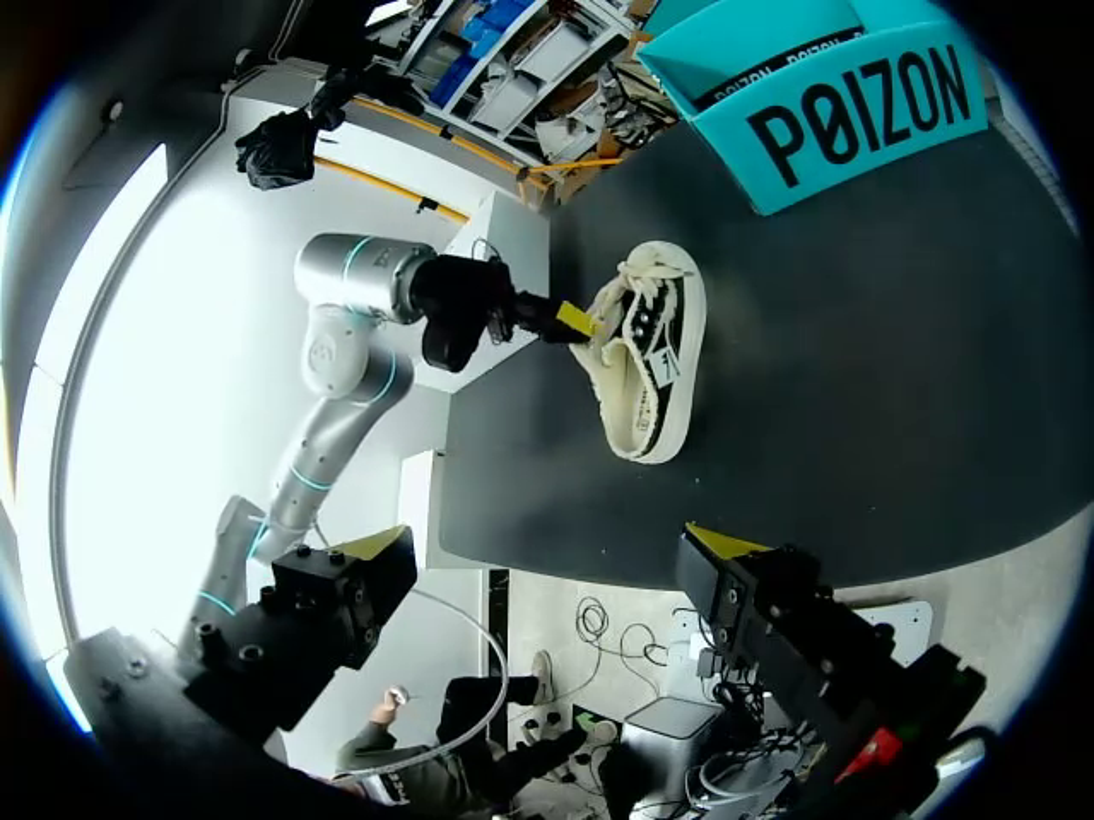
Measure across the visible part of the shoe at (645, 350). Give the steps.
Real size ~ 11.6 cm
Edges: (589, 342), (697, 359)
Size in pixels = sqrt((697 - 589)**2 + (359 - 342)**2) = 109 px
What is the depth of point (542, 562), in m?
0.478
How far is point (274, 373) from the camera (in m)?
1.279
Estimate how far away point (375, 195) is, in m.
1.664
